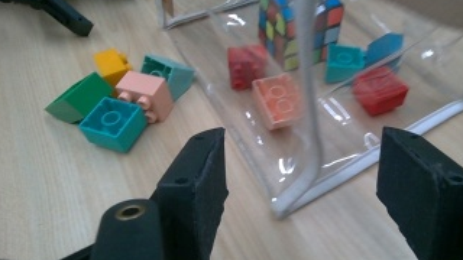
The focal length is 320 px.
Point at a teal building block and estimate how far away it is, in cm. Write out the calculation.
Pixel: (113, 124)
Edges: (98, 145), (130, 102)
Size in pixels = sqrt((130 - 98)^2 + (145 - 102)^2) = 54 px
Actual size ≈ 3.8 cm
Depth = focal length * actual size / size in pixels = 320 * 3.8 / 54 = 22.5 cm
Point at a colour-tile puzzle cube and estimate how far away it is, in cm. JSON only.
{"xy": [277, 26], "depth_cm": 27.4}
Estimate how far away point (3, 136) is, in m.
0.24
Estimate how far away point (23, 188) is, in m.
0.21
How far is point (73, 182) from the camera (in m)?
0.22
